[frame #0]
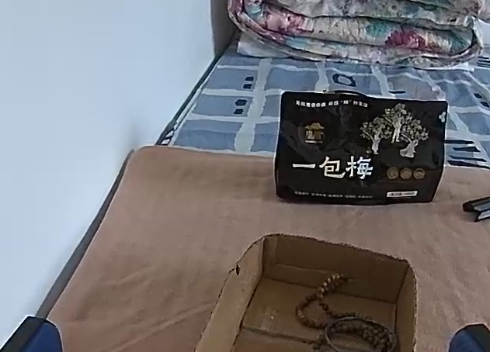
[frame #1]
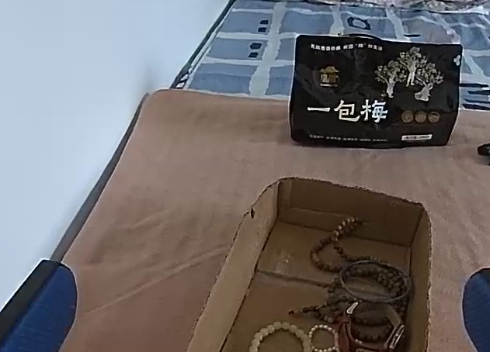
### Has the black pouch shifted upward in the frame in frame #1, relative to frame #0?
Yes.

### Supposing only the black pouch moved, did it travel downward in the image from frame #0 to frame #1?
No.

